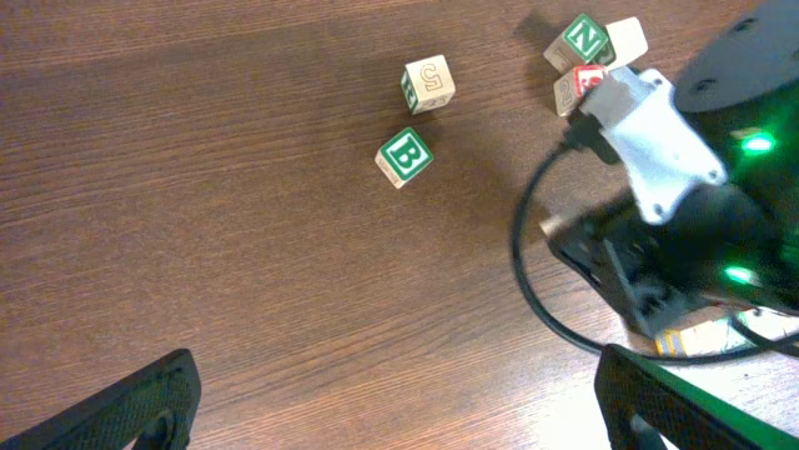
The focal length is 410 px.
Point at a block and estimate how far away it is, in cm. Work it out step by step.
Pixel: (428, 85)
Edges: (403, 92), (451, 76)
Size in the image = √((451 - 403)² + (92 - 76)²) = 51 px
True size ≈ 3.8 cm
Depth = focal length · true size / size in the image = 410 · 3.8 / 51 = 30.5 cm
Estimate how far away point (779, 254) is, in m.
0.155
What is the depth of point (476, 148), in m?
0.332
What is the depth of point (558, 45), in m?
0.329
